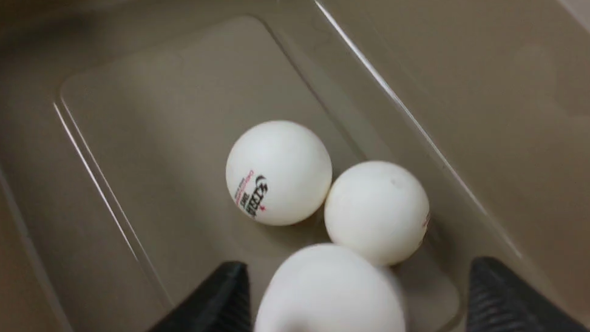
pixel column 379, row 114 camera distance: 26.2 cm.
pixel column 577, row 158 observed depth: 19.1 cm.
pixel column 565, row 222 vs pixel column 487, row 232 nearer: Pixel column 565, row 222.
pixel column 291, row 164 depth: 20.5 cm.
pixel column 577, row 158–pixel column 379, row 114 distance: 9.6 cm.
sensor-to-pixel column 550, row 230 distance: 21.3 cm.
